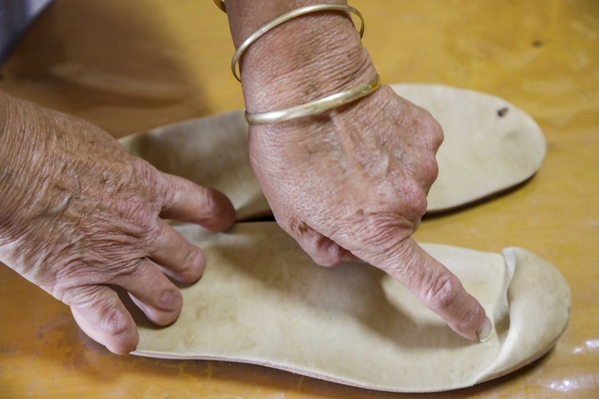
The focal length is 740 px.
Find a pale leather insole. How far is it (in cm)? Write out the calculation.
Position in the image: (356, 315)
Edges: (141, 328), (565, 325)
Size in the image = sqrt((565 - 141)**2 + (328 - 325)**2) = 424 px
Actual size ~ 21.8 cm
Distance = focal length * actual size / size in the image = 740 * 21.8 / 424 = 38.0 cm
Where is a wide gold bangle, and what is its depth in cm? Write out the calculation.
Position in the image: (314, 105)
Edges: (248, 122), (380, 85)
Size in the image = sqrt((380 - 248)**2 + (122 - 85)**2) = 137 px
Actual size ~ 6.3 cm
Distance = focal length * actual size / size in the image = 740 * 6.3 / 137 = 34.0 cm
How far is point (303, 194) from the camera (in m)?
0.348
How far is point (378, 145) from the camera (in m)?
0.351
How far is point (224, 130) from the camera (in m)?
0.450
